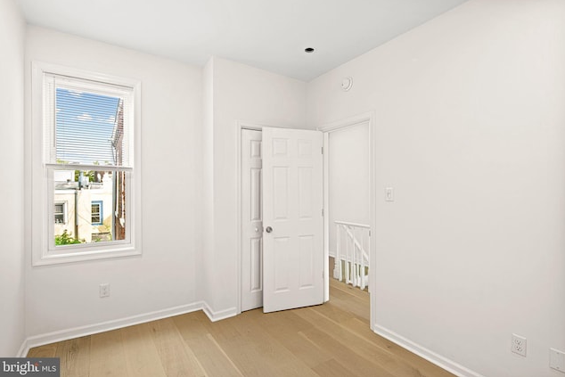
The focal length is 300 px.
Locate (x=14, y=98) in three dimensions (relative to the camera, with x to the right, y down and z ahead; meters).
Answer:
(-1.91, -0.64, 2.15)

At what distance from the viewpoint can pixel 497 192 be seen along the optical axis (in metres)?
1.95

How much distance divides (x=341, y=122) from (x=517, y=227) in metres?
1.84

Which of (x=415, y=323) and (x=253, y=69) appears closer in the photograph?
(x=415, y=323)

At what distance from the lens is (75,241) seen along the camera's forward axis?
276 centimetres

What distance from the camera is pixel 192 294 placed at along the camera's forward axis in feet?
10.8

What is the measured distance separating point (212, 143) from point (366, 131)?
10.5 ft

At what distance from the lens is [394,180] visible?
263 cm

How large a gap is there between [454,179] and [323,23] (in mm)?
1596

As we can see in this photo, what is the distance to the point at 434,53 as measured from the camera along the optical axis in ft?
7.64

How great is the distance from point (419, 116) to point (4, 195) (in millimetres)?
2976

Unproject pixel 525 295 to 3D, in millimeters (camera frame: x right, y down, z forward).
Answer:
(1488, 655, 1833)

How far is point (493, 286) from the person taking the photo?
198cm

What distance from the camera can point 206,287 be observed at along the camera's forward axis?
323 cm

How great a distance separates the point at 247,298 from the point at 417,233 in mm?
1898

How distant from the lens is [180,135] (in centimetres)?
320

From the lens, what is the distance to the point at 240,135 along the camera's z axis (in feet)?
10.5

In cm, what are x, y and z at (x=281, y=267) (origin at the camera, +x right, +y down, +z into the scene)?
(-1, 87, 330)

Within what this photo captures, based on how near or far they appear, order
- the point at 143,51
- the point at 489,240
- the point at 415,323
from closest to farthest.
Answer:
the point at 489,240 < the point at 415,323 < the point at 143,51

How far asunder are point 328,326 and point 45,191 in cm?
282

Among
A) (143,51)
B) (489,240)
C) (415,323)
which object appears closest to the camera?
(489,240)

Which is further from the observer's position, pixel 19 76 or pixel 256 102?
pixel 256 102

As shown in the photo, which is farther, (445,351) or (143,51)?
(143,51)
